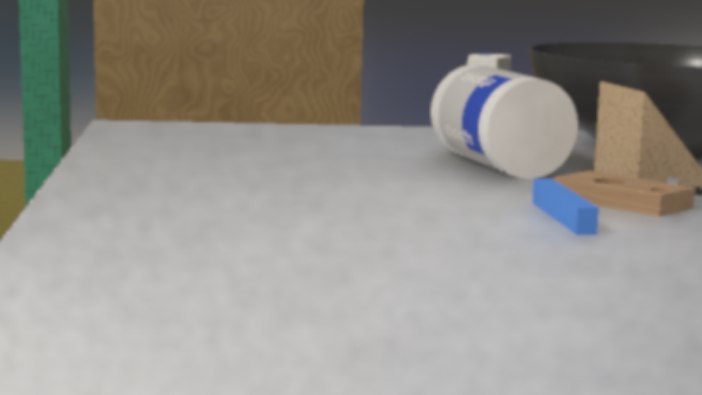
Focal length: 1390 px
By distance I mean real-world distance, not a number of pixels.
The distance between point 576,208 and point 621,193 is 0.087 metres.
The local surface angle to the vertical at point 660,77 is 10 deg.
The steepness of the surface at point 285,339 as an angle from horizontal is 0 deg.
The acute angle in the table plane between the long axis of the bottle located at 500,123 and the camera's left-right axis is 71 deg.
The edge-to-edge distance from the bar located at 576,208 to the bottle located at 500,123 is 0.084 metres.
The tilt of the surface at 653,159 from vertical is 0 deg.
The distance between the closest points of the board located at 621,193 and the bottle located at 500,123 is 0.049 metres.
